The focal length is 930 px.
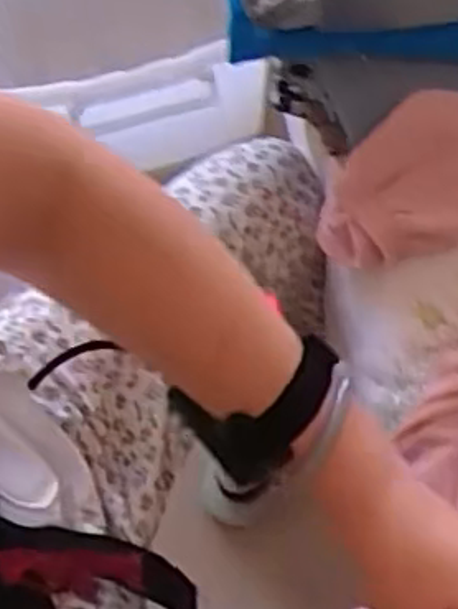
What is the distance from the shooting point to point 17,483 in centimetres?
46.5

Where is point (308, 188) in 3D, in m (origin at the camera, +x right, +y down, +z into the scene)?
(0.061, -0.088, 0.707)

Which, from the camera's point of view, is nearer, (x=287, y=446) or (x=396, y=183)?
(x=287, y=446)

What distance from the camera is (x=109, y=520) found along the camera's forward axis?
60.3 cm

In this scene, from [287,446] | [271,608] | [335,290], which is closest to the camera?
[287,446]

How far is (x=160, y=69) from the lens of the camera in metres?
0.979

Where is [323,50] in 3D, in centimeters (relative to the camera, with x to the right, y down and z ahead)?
(6.5, -17.5, 62.8)

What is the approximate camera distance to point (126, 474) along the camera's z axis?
0.627 m

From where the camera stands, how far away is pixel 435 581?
468 millimetres

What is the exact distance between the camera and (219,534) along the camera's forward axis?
3.482 feet

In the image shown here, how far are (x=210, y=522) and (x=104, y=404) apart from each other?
0.471m

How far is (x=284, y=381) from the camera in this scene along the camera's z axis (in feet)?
1.470

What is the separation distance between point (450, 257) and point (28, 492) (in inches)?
12.51

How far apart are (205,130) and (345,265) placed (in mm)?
448

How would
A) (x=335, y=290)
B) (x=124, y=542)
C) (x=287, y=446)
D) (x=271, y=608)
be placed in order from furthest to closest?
(x=271, y=608), (x=335, y=290), (x=124, y=542), (x=287, y=446)

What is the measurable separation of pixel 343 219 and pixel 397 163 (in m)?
0.057

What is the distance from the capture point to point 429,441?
59.2 centimetres

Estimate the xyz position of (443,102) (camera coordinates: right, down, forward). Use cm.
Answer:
(14.5, -13.6, 61.2)

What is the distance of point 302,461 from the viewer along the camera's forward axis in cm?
45.7

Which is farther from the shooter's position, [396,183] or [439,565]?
[396,183]

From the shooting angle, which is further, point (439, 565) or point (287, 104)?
point (287, 104)

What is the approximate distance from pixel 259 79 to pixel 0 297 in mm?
436

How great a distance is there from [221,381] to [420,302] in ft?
0.749
